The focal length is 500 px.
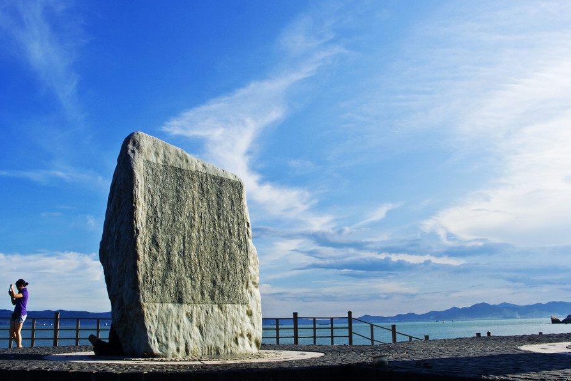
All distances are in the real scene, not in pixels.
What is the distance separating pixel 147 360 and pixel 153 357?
0.73 ft

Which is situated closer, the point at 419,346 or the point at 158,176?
the point at 158,176

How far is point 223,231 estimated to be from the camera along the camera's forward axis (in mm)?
9886

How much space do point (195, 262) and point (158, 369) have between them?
10.1 feet

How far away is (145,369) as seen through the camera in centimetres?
640

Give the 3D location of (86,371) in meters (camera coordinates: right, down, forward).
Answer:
(-2.34, 2.13, 5.79)

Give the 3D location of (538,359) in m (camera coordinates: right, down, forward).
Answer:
(3.87, 2.59, 7.73)

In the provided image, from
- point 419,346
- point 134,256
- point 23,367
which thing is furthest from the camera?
point 419,346

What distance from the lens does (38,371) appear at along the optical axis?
5849 millimetres

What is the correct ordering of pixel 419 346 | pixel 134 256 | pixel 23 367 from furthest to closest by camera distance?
pixel 419 346
pixel 134 256
pixel 23 367

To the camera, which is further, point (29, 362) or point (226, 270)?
point (226, 270)

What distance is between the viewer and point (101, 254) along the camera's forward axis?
9.39 meters

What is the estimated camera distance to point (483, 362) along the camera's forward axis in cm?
714

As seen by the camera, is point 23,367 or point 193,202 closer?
point 23,367

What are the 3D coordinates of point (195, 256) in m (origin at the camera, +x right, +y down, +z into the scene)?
(-1.67, 1.23, 9.26)

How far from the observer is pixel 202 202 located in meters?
9.70

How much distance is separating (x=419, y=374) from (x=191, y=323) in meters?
4.60

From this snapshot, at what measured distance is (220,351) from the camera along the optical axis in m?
9.09

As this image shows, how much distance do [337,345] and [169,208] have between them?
6.49m

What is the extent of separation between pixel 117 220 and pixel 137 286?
134 cm

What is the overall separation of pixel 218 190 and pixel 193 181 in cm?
60

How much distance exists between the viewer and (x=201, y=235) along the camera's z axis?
9.47 metres

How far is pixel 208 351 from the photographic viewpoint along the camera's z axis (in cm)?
889
